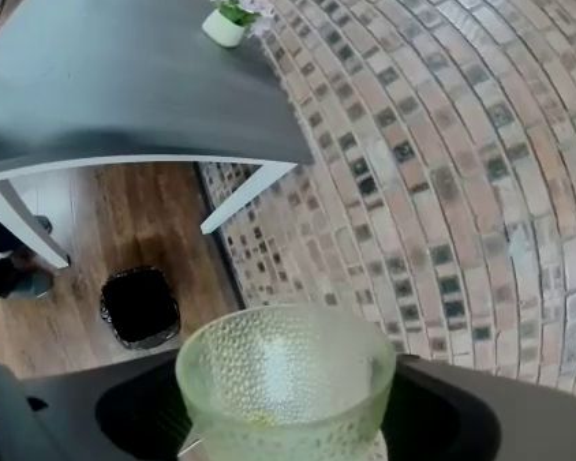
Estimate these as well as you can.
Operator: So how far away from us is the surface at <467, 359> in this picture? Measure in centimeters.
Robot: 37 cm
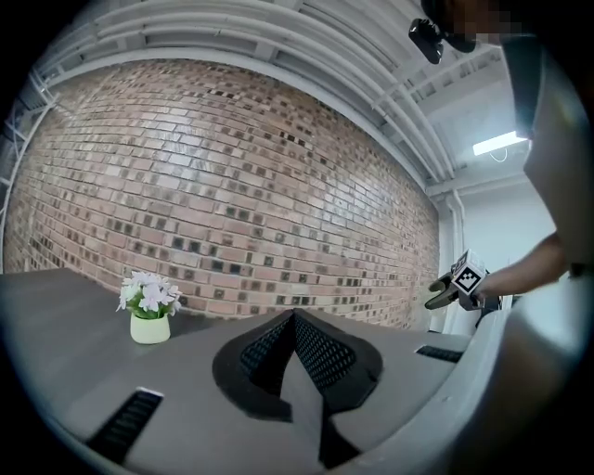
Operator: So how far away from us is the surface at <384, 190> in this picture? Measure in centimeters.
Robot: 110 cm
